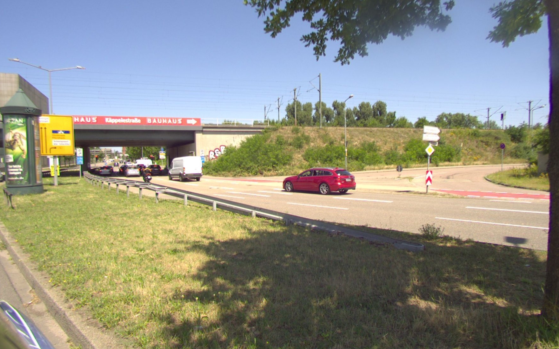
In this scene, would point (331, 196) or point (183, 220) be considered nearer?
point (183, 220)

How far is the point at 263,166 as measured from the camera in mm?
39120

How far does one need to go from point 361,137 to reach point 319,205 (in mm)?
40194

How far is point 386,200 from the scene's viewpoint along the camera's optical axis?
46.3ft

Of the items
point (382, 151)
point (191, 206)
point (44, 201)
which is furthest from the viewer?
point (382, 151)

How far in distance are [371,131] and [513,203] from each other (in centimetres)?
4207

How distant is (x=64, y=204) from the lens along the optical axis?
13005 millimetres

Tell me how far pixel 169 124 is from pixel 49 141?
19983 millimetres

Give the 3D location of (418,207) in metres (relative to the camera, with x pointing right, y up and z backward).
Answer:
(5.10, -1.18, -11.69)

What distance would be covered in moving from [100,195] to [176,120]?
2881 cm

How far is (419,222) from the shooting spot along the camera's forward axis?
8426mm

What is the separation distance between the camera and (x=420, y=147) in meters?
48.9

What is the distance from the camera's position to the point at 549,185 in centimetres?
1983

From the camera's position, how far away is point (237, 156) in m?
39.6

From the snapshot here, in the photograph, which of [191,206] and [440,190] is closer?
[191,206]

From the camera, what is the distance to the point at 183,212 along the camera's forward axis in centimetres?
993

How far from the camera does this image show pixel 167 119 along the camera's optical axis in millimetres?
43111

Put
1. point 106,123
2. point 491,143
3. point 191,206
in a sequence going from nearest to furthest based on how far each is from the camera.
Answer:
point 191,206
point 106,123
point 491,143

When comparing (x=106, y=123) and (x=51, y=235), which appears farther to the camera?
(x=106, y=123)

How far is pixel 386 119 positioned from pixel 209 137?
39.7 metres

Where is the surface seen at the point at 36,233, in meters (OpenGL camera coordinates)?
(-5.02, -1.19, -6.54)

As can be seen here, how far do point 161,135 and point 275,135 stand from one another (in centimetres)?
1631

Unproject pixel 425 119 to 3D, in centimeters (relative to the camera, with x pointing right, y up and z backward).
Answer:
(3150, 1161, -6857)
